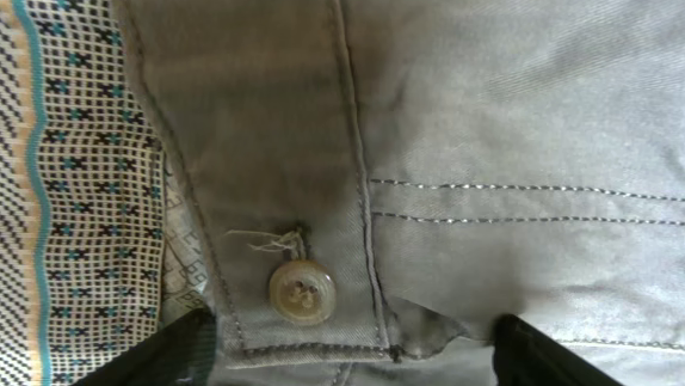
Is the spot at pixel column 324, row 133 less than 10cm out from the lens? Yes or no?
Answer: Yes
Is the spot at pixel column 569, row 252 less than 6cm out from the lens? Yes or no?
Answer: No
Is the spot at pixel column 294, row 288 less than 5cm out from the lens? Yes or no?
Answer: No
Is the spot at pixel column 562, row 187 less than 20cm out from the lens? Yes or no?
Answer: Yes
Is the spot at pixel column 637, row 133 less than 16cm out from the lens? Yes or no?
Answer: Yes
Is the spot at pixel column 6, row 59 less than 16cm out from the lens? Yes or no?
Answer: Yes
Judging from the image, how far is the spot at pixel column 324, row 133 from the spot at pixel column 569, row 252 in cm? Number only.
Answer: 6.7
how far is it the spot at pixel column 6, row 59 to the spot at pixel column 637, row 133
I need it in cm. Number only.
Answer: 13.7
